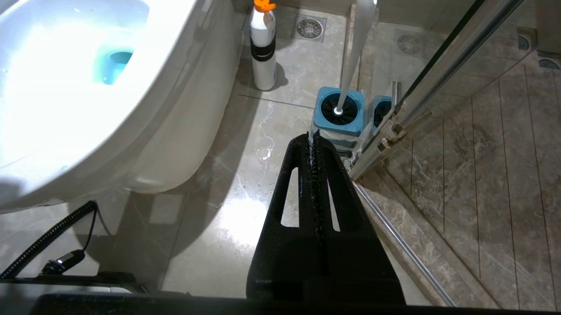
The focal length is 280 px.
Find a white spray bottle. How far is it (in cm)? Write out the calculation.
Position in the image: (264, 29)
Endpoints: (250, 45), (275, 45)
Size in the image = 275 − 250 = 25 px
Physical size ≈ 5.7 cm
Distance from the camera = focal length × physical size / size in the image = 280 × 5.7 / 25 = 63.8 cm
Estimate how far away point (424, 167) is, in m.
0.724
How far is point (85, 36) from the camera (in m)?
0.524
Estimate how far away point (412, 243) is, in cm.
62.8
